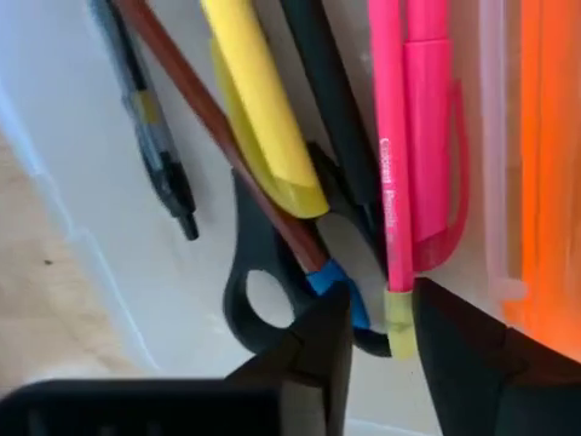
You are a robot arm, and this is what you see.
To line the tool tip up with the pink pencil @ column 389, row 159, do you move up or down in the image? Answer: up
